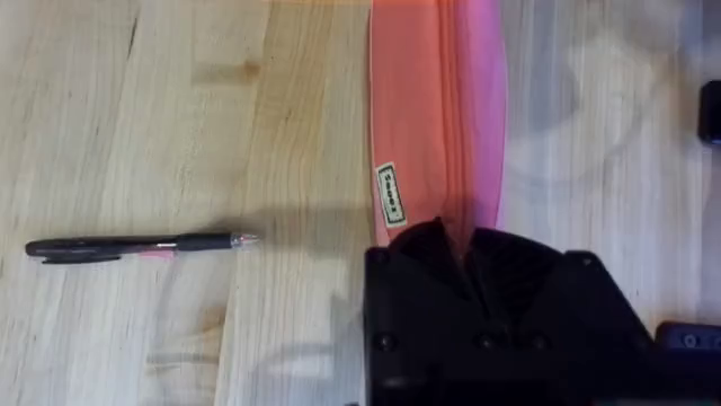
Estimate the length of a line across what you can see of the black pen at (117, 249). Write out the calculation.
True span ~ 13.6 cm
Opposite edges: (26, 252), (247, 245)
Span in pixels = sqrt((247 - 26)**2 + (252 - 245)**2) = 221 px
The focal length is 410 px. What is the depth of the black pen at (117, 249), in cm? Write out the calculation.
Depth = focal length * true span / span in pixels = 410 * 13.6 / 221 = 25.2 cm
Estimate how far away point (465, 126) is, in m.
0.189
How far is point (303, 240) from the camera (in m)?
0.275
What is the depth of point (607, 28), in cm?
30.6
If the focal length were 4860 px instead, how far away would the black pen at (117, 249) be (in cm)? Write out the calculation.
Depth = focal length * true span / span in pixels = 4860 * 13.6 / 221 = 299.1 cm
